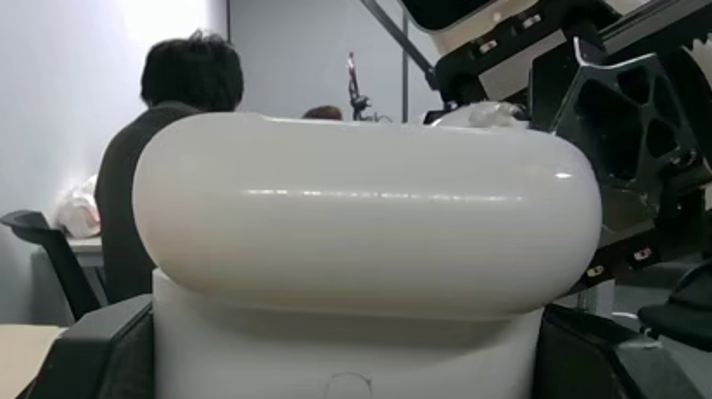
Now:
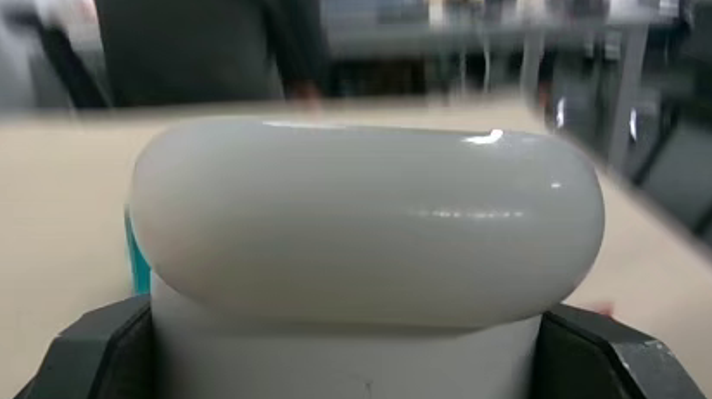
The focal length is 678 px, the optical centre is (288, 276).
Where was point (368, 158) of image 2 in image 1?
moved
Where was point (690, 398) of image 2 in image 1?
on the gripper
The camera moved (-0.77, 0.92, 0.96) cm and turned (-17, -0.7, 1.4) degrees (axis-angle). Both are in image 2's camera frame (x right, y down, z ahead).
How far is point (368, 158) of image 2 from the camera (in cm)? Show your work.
In image 1: it moved, so can't triangulate
Depth by eye ≈ 7.7 cm
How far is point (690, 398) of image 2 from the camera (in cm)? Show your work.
In image 1: it moves with the camera, so can't triangulate
Depth by eye ≈ 6.8 cm
